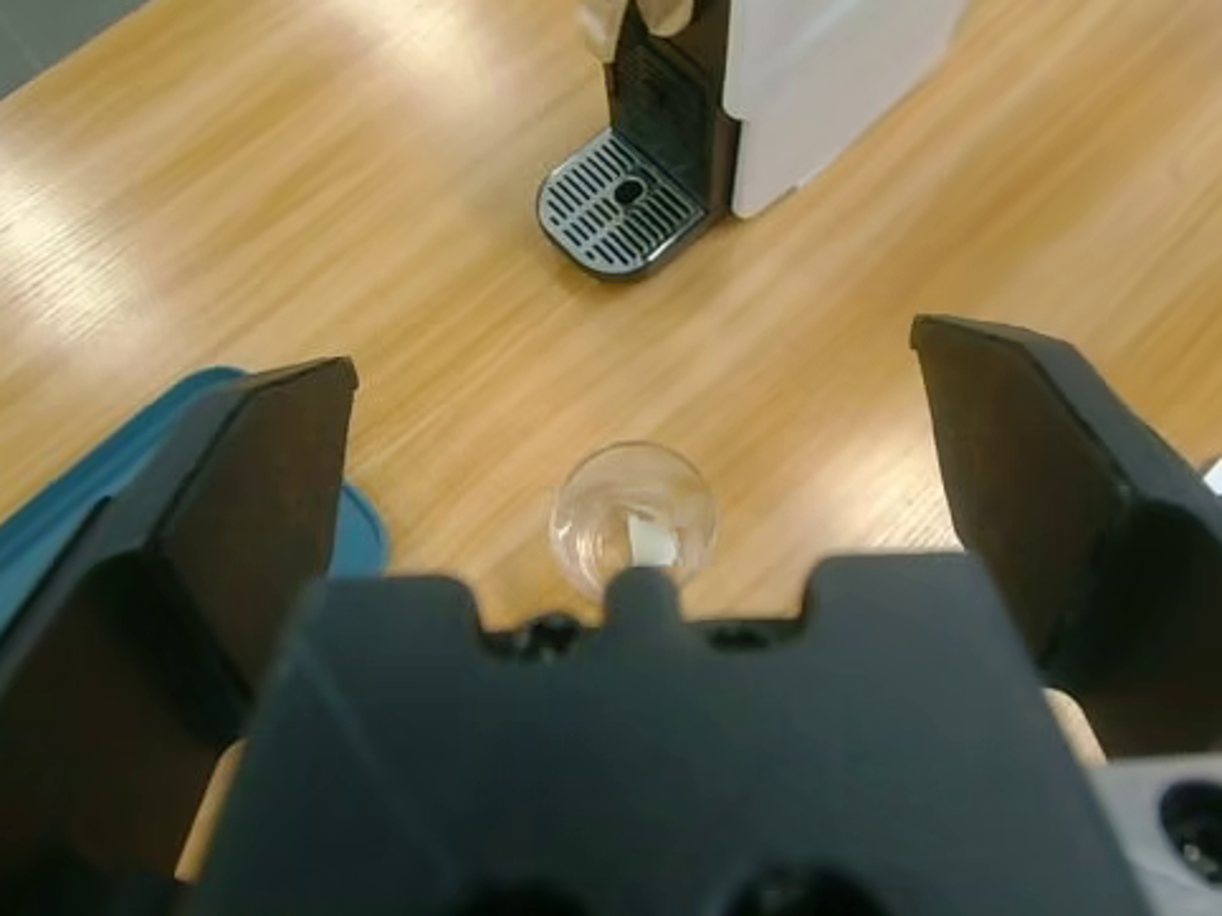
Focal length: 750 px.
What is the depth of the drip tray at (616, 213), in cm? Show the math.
Physical span: about 7.4 cm
Edge pixels: (572, 255), (659, 167)
Span in the image = sqrt((659 - 572)^2 + (255 - 167)^2) = 124 px
Distance from the camera = focal length * physical span / span in the image = 750 * 7.4 / 124 = 44.8 cm
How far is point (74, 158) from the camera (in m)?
0.487
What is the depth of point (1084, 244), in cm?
44.2
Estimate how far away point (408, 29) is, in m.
0.510
